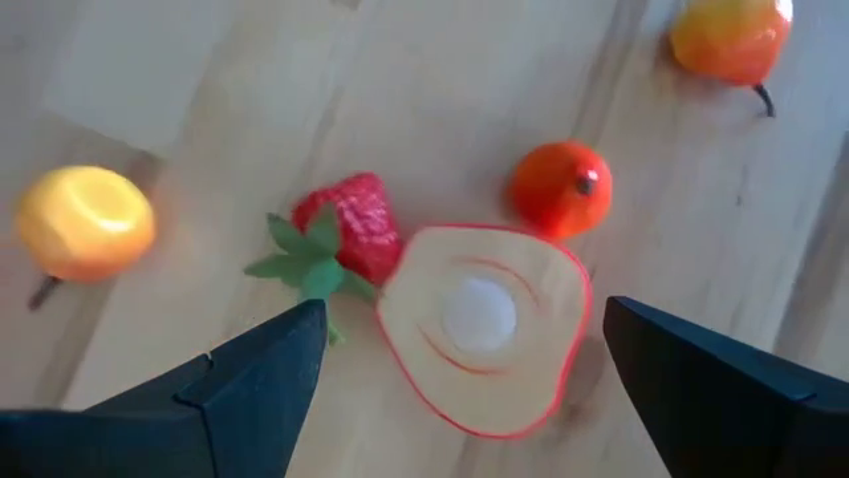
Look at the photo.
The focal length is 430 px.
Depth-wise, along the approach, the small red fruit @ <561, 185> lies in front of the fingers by 2.5 cm.
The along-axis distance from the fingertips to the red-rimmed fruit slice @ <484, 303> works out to 0.5 cm.
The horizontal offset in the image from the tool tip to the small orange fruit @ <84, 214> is 10.2 cm to the left.
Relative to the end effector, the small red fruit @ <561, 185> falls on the right.
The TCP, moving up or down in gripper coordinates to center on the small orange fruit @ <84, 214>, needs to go 2.2 cm up.
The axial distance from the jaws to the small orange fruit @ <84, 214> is 1.1 cm.
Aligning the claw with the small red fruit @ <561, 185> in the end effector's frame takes 2.7 cm to the right and 2.7 cm up.
